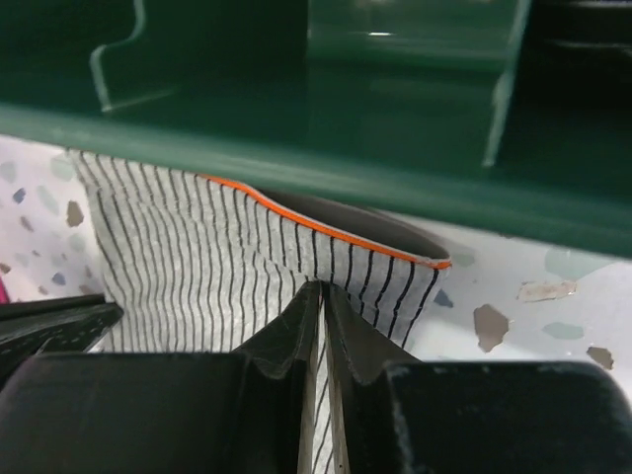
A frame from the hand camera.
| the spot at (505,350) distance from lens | 5.6 inches |
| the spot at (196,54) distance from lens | 3.1 inches |
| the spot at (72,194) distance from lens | 8.1 inches |
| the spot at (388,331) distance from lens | 6.2 inches |
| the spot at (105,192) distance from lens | 7.5 inches |
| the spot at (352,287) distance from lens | 6.1 inches |
